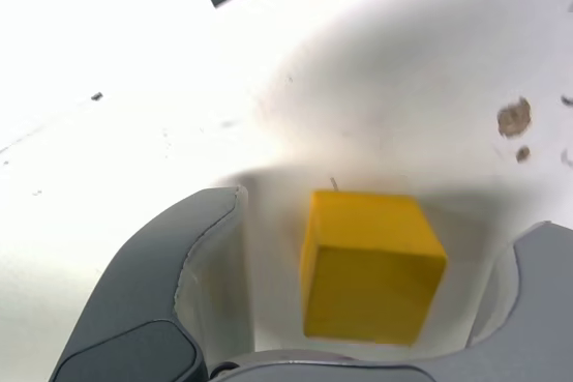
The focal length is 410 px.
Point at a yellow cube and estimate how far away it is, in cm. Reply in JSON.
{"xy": [372, 258], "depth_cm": 12.4}
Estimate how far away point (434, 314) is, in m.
0.186
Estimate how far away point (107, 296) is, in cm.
8.2
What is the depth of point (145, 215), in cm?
17.1
